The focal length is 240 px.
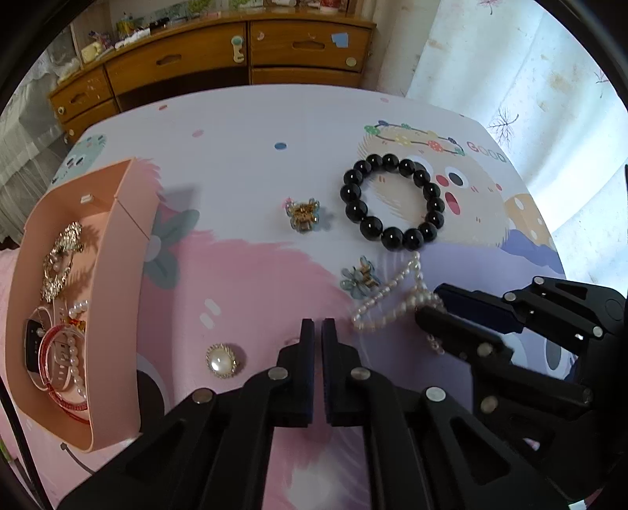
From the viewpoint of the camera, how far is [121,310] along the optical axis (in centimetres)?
10.5

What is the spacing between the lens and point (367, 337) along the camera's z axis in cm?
13.3

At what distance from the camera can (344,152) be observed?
196 mm

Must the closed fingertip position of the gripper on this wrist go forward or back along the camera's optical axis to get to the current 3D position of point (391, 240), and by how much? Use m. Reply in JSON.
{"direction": "forward", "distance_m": 0.019}

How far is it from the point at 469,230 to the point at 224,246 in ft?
0.642

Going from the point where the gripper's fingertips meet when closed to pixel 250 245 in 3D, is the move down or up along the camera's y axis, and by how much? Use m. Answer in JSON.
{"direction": "up", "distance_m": 0.048}

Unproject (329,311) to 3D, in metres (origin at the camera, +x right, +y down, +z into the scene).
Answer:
(0.010, 0.026, 0.138)

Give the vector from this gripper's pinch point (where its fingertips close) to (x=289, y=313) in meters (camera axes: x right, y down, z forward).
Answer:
(-0.013, -0.008, 0.005)

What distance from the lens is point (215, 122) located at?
0.204 metres

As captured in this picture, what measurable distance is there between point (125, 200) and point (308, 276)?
126 mm

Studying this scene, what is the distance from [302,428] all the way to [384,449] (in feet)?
0.260

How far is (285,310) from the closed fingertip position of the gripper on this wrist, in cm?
1.9

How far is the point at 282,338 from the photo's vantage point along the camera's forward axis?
12.9 cm

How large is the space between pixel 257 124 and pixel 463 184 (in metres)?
0.216

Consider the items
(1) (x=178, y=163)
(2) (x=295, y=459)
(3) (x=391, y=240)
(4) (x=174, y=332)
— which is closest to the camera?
(2) (x=295, y=459)

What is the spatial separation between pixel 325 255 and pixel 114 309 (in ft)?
0.435

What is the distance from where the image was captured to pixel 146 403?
10.2 cm

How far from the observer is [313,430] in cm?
10.9

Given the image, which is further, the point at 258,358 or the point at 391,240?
the point at 391,240

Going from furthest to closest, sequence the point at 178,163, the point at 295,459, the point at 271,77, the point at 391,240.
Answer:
the point at 271,77
the point at 178,163
the point at 391,240
the point at 295,459

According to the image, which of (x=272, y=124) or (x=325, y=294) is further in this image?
(x=272, y=124)

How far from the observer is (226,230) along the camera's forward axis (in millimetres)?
153

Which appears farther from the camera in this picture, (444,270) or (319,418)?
(444,270)

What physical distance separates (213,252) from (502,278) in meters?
0.229

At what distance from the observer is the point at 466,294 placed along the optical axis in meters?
0.117

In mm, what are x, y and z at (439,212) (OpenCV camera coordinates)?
(96, -41, 163)

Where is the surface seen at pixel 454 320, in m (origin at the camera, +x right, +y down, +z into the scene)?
(0.073, 0.028, 0.108)
